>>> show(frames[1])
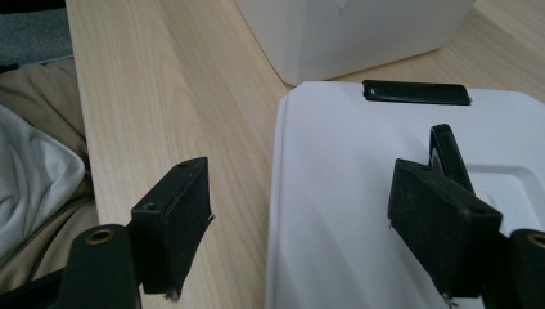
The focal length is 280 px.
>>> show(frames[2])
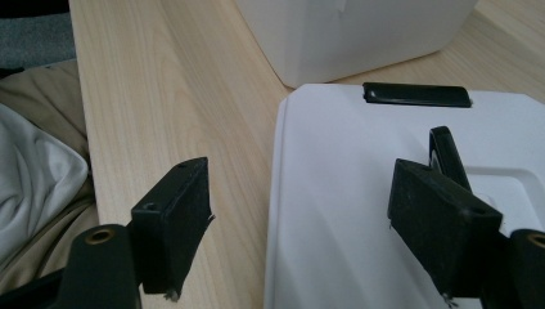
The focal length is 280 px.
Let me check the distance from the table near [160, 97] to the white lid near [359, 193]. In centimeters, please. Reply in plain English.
roughly 16.3 centimeters
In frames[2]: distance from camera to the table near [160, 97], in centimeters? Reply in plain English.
I'd estimate 21.6 centimeters.
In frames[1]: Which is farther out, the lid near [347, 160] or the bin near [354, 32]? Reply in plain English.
Farther: the bin
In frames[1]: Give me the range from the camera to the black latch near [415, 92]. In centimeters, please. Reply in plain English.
18.0 centimeters or so.
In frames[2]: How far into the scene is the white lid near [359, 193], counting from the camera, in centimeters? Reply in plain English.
Maybe 14.7 centimeters.
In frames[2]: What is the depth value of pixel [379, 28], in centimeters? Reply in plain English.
Its depth is about 18.9 centimeters.
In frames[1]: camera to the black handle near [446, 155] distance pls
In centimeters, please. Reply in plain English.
The depth is 10.1 centimeters.
